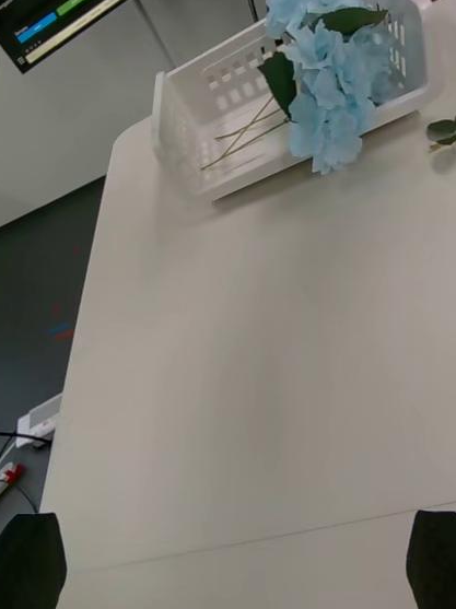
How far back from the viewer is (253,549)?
335 millimetres

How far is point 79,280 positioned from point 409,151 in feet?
6.240

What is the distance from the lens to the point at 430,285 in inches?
15.96

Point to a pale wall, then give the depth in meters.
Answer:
(46, 136), 2.512 meters

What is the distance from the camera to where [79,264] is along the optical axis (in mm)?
2258

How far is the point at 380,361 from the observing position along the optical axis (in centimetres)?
38.2

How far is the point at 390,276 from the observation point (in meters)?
0.432

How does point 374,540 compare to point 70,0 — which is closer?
point 374,540

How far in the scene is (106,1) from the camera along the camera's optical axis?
5.541 ft

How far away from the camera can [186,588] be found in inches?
13.34

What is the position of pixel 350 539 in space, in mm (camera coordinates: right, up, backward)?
(90, -172, -310)

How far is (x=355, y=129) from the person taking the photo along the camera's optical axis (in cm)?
51.3

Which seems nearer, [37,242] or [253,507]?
[253,507]

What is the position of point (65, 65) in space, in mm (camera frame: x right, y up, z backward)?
(-843, 1241, -2222)

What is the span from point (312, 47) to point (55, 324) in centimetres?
183.5

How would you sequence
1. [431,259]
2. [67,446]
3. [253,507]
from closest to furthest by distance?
[253,507]
[431,259]
[67,446]

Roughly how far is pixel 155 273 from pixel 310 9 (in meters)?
0.392

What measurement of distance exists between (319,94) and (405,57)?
179 mm

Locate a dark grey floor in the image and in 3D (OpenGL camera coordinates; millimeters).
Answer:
[24, 323], at (-1029, -94, -2158)
